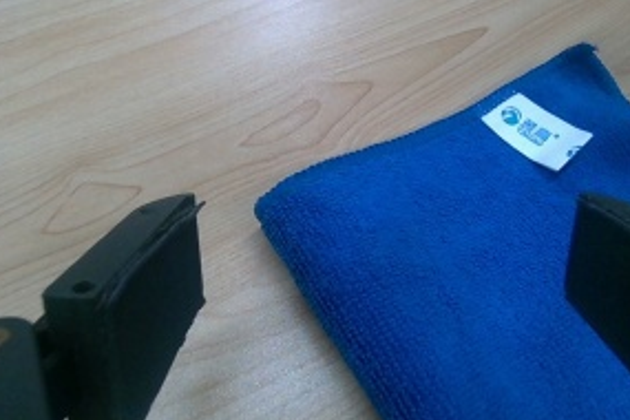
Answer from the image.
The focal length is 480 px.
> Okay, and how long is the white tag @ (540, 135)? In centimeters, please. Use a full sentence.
In the real world, the longest dimension of the white tag @ (540, 135) is about 3.4 cm.
